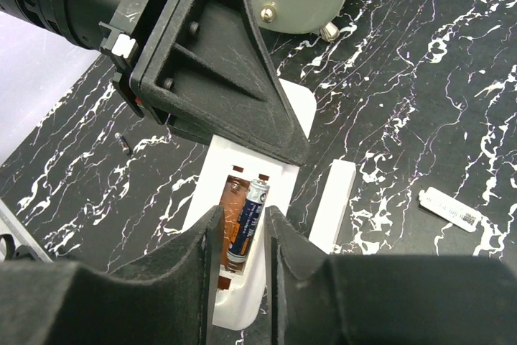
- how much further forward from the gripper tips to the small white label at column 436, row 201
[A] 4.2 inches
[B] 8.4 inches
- [A] 4.2 inches
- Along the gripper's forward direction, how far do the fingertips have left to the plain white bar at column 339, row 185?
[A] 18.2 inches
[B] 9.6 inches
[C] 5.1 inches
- [C] 5.1 inches
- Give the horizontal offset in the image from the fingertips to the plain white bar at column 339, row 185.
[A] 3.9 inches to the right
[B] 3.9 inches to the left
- [A] 3.9 inches to the right
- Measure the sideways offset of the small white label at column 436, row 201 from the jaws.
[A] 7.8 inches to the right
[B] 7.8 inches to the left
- [A] 7.8 inches to the right
